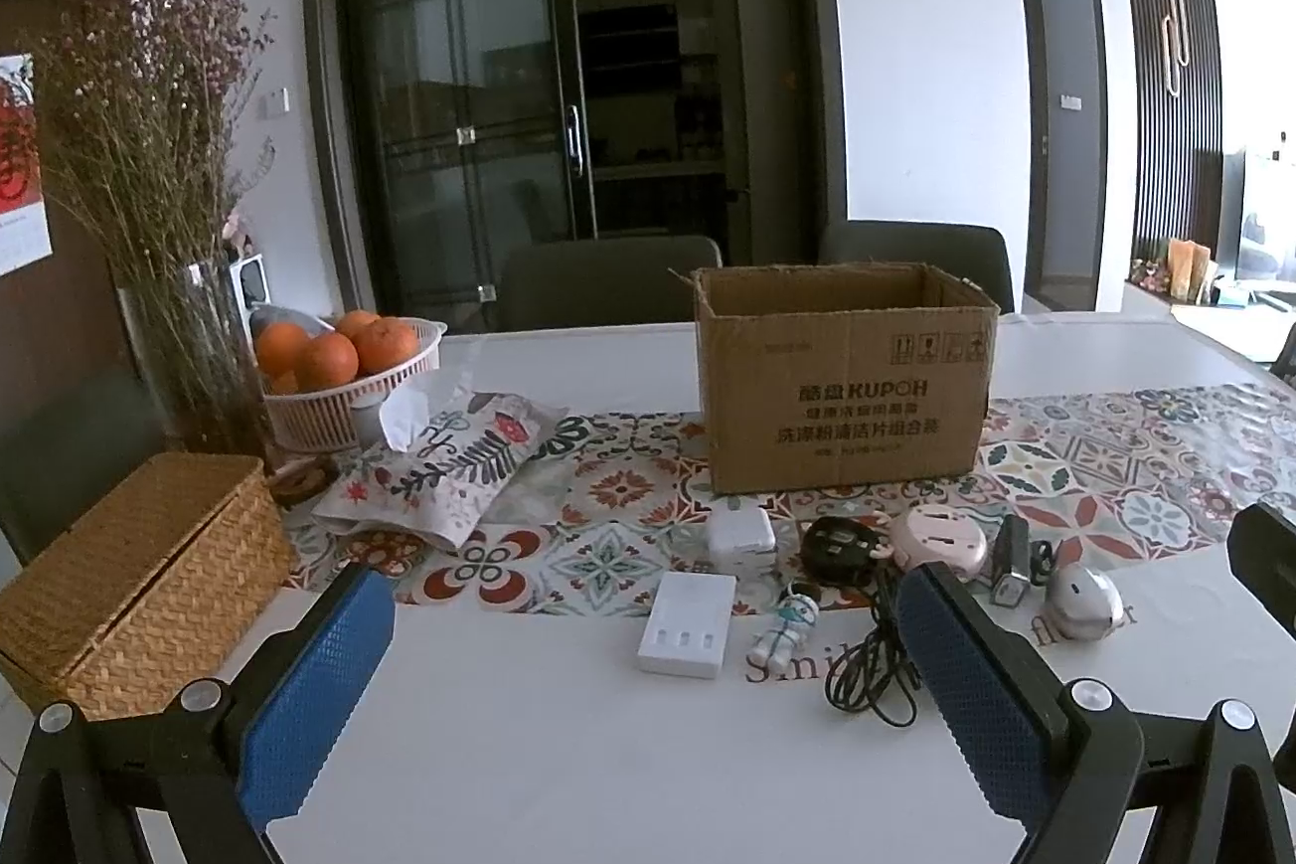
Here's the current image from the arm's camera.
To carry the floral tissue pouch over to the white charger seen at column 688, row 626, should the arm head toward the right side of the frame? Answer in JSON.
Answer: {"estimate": "yes"}
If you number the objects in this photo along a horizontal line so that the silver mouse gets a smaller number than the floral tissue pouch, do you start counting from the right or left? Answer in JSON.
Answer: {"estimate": "right"}
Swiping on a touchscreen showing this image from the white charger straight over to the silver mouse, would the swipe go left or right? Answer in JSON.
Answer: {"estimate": "right"}
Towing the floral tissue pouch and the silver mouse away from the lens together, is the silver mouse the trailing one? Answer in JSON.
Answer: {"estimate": "yes"}
